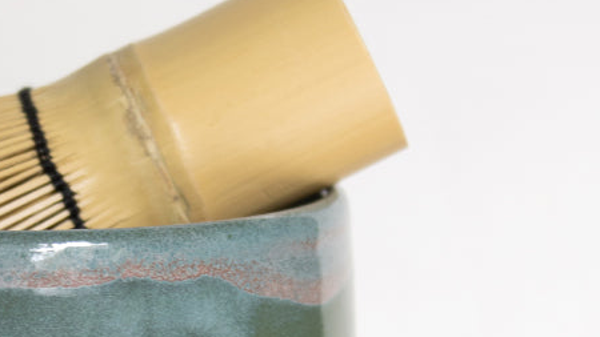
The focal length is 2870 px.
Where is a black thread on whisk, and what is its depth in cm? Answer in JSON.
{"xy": [48, 160], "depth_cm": 44.4}
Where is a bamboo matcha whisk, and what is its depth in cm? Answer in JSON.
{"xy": [90, 132], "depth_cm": 44.5}
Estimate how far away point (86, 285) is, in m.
0.424
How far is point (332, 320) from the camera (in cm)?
45.4
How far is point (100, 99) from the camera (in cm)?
44.7
